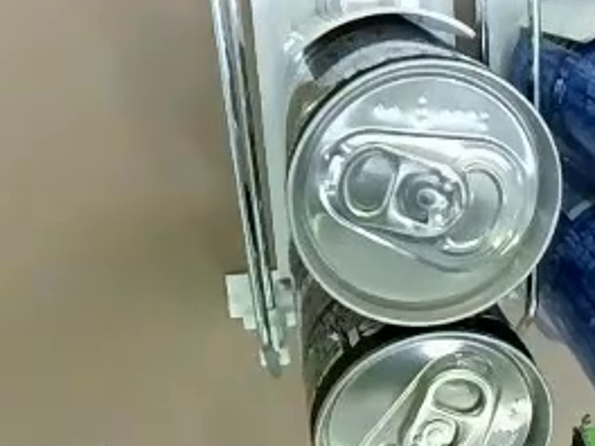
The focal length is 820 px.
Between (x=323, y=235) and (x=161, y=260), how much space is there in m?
0.146

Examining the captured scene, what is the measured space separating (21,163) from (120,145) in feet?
0.119

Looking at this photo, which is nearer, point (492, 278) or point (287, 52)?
point (492, 278)

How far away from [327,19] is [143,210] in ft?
0.324

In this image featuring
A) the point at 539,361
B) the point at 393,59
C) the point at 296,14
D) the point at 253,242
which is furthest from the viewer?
the point at 539,361

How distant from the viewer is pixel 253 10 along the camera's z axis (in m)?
0.250

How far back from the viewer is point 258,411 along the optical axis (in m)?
0.312

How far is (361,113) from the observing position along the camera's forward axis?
14.8 cm

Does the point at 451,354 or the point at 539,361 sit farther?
the point at 539,361

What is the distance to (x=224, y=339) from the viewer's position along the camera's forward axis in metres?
0.300

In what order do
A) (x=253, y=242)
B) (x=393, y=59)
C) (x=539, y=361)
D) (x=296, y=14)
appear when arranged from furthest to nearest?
(x=539, y=361) → (x=253, y=242) → (x=296, y=14) → (x=393, y=59)

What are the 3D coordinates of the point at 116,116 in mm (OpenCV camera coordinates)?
(-61, -36, 269)

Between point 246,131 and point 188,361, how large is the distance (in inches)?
3.61

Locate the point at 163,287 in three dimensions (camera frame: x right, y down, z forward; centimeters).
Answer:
(-4.8, 2.3, 29.2)

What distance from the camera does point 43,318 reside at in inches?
11.60

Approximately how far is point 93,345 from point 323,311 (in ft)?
0.450

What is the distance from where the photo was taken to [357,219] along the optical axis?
15.1 centimetres

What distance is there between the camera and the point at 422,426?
6.60 inches

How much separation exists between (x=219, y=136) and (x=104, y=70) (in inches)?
1.75

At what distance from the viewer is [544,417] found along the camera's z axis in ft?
0.553

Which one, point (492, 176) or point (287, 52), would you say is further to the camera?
point (287, 52)

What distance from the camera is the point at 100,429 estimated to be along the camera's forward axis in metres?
0.313

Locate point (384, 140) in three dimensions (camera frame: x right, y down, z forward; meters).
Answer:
(0.016, -0.015, 0.148)
